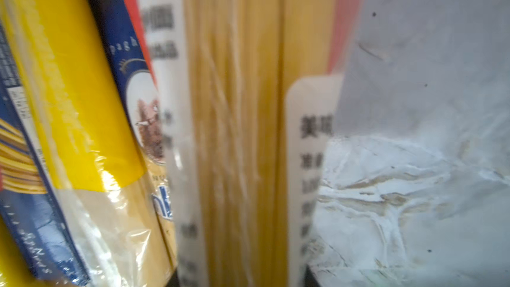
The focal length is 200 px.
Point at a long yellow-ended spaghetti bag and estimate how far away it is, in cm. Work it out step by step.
Position in the image: (96, 167)
Opposite edges: (35, 128), (119, 99)
Span in pixels = √((119 − 35)² + (128 − 99)²) = 89 px
Actual span ≈ 5.7 cm
Distance from the camera = focal length × actual span / span in pixels = 200 × 5.7 / 89 = 12.8 cm
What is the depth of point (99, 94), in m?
0.11
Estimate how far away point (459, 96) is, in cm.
11.3
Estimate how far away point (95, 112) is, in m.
0.11
